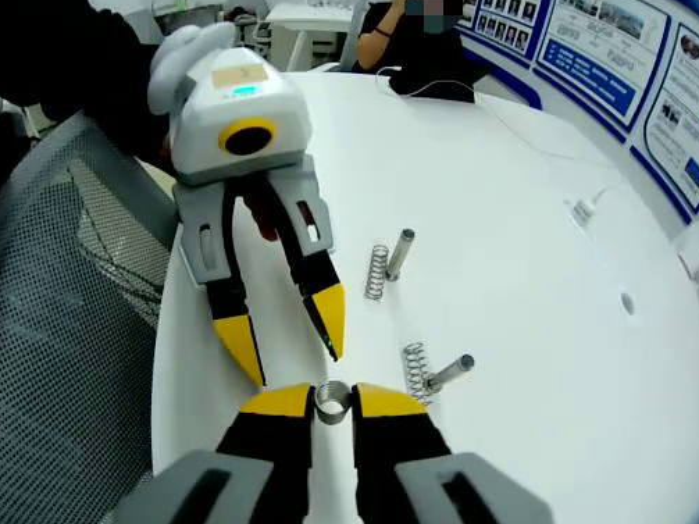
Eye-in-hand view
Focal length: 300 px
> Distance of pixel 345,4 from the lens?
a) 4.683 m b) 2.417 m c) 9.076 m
b) 2.417 m
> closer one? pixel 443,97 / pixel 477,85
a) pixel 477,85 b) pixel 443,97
b) pixel 443,97
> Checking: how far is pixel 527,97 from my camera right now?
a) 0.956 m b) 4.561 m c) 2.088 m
c) 2.088 m
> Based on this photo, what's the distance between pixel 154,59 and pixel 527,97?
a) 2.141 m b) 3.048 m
b) 3.048 m
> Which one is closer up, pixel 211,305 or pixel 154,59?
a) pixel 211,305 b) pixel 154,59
b) pixel 154,59
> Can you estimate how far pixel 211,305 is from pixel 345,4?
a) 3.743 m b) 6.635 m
a) 3.743 m
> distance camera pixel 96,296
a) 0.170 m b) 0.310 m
a) 0.170 m
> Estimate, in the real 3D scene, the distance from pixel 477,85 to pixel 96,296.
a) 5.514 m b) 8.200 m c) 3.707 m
c) 3.707 m
